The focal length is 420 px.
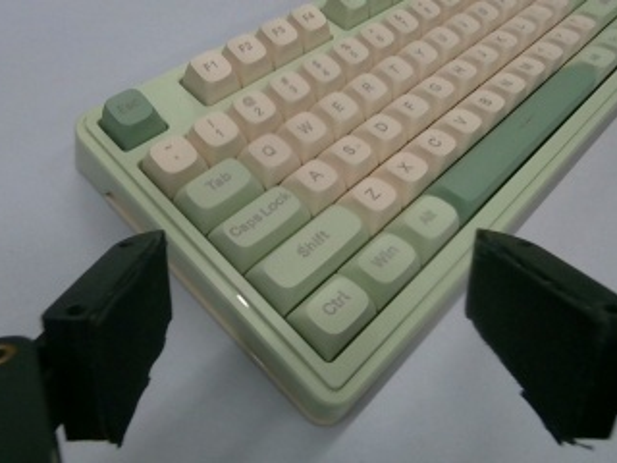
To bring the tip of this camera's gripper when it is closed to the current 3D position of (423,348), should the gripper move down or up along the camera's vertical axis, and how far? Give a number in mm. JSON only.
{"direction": "down", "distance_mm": 33}

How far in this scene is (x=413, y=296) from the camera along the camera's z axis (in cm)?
13.4

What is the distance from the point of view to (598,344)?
6.7cm

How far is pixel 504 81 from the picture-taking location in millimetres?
194

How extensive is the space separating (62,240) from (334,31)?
0.510 feet

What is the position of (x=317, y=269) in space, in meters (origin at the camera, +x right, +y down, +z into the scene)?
(0.002, 0.012, 0.129)

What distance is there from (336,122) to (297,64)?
0.133 ft

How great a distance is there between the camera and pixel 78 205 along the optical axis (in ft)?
0.55

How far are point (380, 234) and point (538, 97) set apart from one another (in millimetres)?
110

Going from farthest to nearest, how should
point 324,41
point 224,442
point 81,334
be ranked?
point 324,41
point 224,442
point 81,334

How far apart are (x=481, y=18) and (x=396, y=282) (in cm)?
16.4

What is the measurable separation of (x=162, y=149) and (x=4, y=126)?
0.11 meters

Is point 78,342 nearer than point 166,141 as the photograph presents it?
Yes

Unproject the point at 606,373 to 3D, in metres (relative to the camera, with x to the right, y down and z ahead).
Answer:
(0.045, 0.022, 0.067)

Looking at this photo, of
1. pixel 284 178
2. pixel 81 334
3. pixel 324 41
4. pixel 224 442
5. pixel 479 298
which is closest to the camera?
pixel 81 334

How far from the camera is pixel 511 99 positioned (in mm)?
188

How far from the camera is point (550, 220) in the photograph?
0.616 feet

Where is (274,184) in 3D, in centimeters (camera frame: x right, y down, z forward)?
(-1.3, -1.7, 15.1)

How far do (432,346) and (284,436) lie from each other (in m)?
0.06

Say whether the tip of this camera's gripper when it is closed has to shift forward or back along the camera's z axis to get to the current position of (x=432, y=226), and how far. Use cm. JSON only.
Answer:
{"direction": "forward", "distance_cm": 3.0}

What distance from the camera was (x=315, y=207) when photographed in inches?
5.70

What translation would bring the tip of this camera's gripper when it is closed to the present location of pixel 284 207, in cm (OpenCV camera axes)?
(-0.9, -1.6, 2.6)

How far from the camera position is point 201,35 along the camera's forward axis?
241 mm

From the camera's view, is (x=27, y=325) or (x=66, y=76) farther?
(x=66, y=76)

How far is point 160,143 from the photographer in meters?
0.14

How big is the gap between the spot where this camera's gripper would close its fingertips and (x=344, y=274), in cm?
2.1

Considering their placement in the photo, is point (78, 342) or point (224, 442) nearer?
point (78, 342)
